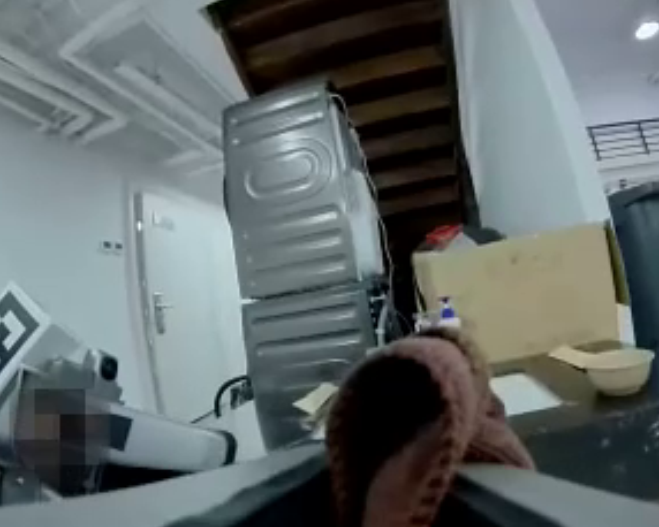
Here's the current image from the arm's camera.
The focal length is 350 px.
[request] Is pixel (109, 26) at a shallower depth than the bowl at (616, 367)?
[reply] No
